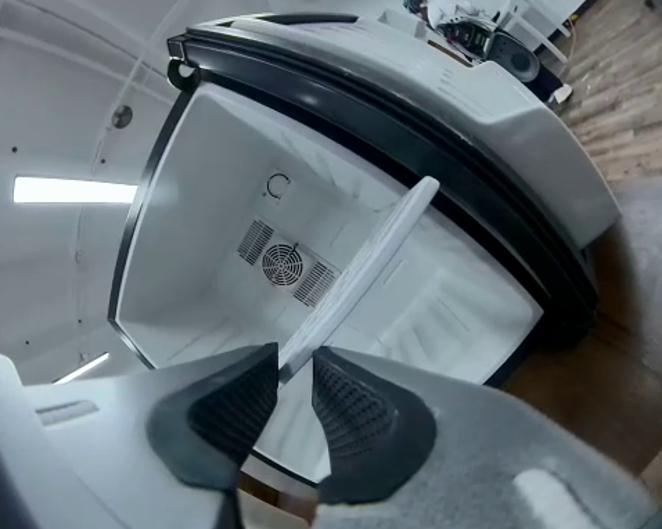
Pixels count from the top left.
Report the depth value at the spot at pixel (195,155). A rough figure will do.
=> Approximately 19 cm
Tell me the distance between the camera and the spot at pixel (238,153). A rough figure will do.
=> Approximately 24 cm
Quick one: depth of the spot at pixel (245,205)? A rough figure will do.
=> Approximately 35 cm
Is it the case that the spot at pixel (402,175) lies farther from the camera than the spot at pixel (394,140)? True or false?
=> True
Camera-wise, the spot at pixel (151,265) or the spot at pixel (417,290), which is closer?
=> The spot at pixel (151,265)
